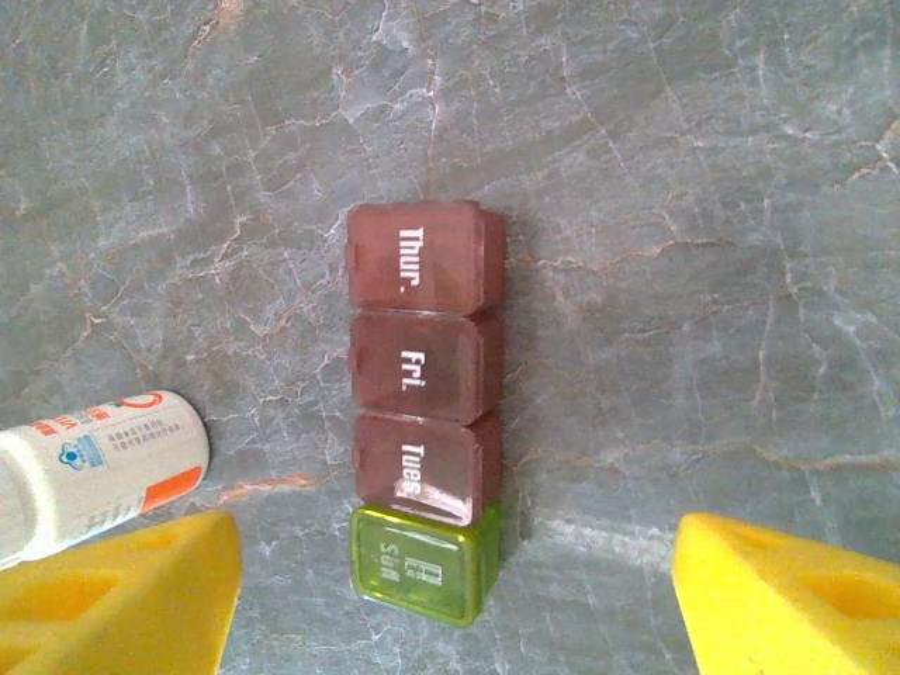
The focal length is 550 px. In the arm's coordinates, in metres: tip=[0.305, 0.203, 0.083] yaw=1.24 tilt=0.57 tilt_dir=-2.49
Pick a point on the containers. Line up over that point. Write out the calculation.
Containers: pixel (421, 409)
Spot straight below the gripper: (573, 428)
Gap right in the image ≈ -0.036 m
Gap up in the image ≈ 0.007 m
Image right, in the arm's axes = (cos(yaw), sin(yaw)) = (cos(1.24), sin(1.24)) = (0.325, 0.946)
Image up, in the arm's axes = (-sin(yaw), cos(yaw)) = (-0.946, 0.325)
Move = gap right × image right + gap up × image up = -0.036 × (0.325, 0.946) + 0.007 × (-0.946, 0.325) = (-0.018, -0.032) m
New position = tip + move = (0.305, 0.203) + (-0.018, -0.032) = (0.287, 0.171) m
Length of the move = √((-0.018)² + (-0.032)²) = 0.037 m
Lined up already (within 0.02 m)? 0.037 ≥ 0.02, so no
